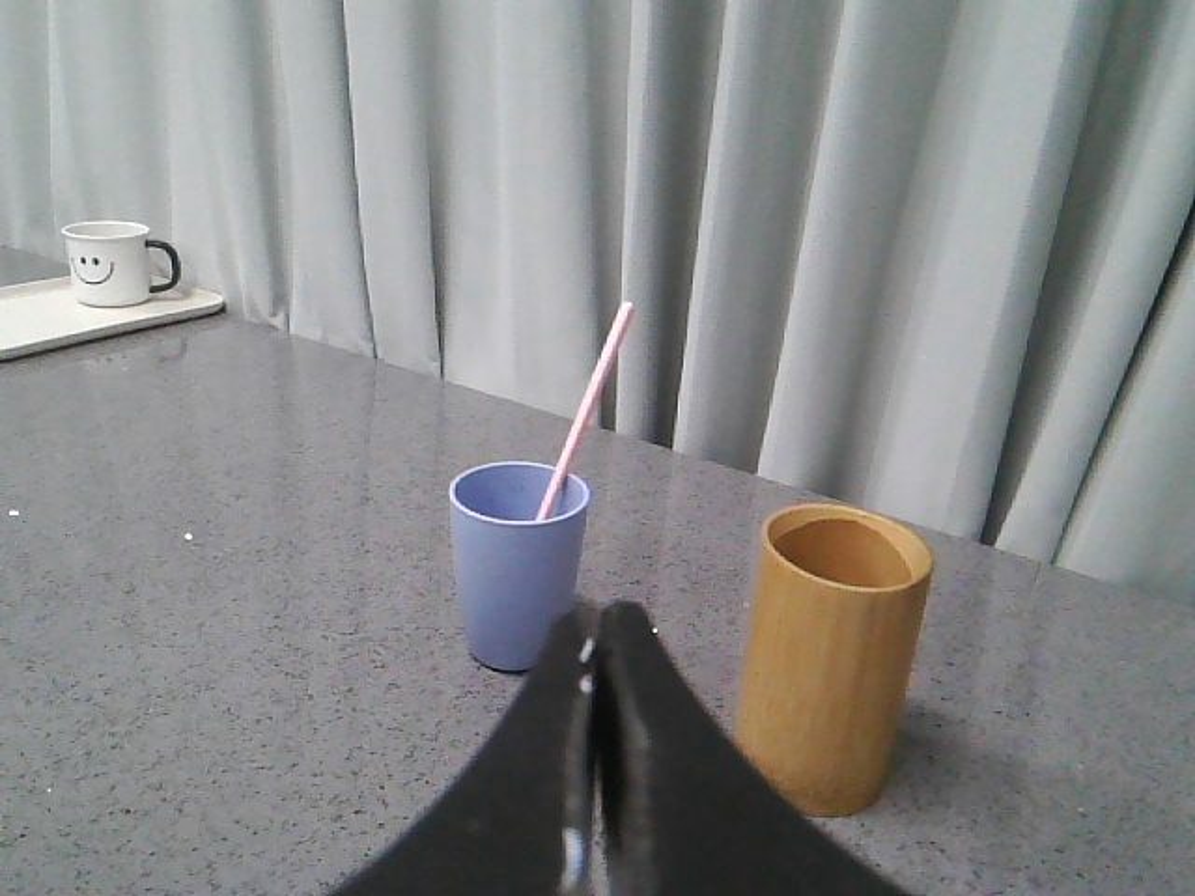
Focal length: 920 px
Which is nearer in depth, the tray at (43, 318) or the blue cup at (516, 564)?
=> I'd say the blue cup.
how far between the blue cup at (516, 564) and the tray at (43, 318)
=> That's roughly 838 millimeters.
Measure longest side of the blue cup at (516, 564).
=> My estimate is 121 millimeters.
How wide does the hand have to open to take the blue cup at (516, 564)?
=> My estimate is 69 millimeters.
what depth is the smiley mug at (105, 251) at
=> About 1087 millimeters from the camera.
